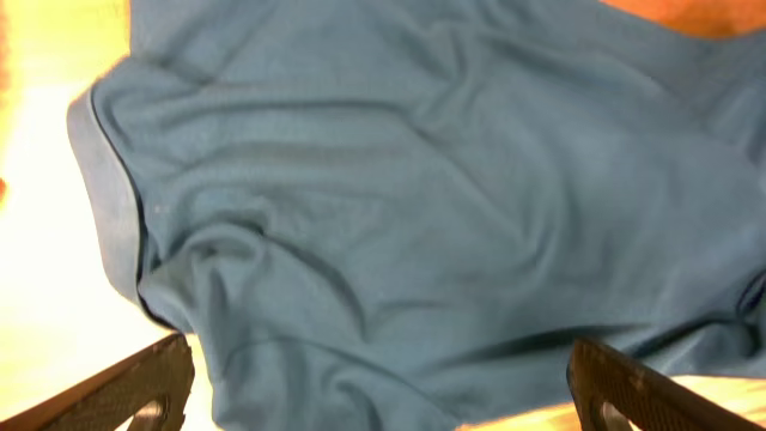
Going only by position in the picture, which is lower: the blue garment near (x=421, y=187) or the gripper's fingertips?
the gripper's fingertips
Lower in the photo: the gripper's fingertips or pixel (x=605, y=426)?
pixel (x=605, y=426)
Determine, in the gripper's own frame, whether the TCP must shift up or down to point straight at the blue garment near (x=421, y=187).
down
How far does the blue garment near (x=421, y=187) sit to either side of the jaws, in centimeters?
right 3.3
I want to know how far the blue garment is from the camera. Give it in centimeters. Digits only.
33.6
